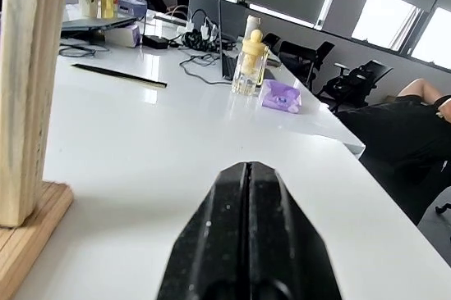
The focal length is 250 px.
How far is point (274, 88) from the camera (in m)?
0.747
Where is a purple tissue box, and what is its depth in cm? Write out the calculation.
Location: (278, 95)
Edge pixels: (260, 91), (300, 101)
Span in pixels = sqrt((300 - 260)^2 + (101 - 91)^2) = 41 px
Actual span: about 12.5 cm
Depth = focal length * actual span / span in pixels = 250 * 12.5 / 41 = 76.2 cm
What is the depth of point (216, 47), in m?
1.210
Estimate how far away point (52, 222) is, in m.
0.238
